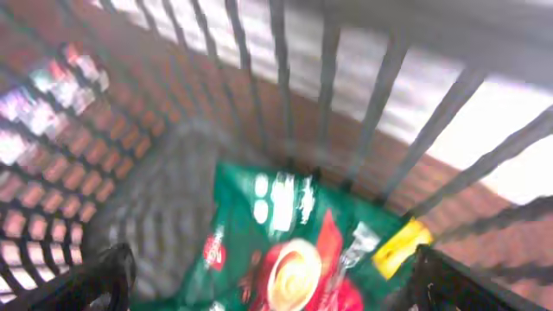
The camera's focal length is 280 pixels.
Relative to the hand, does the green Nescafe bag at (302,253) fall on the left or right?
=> Right.
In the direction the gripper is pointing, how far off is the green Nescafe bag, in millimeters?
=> 121 mm.
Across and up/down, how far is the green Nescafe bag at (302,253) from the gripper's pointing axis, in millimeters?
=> 25 mm to the right / 115 mm down.
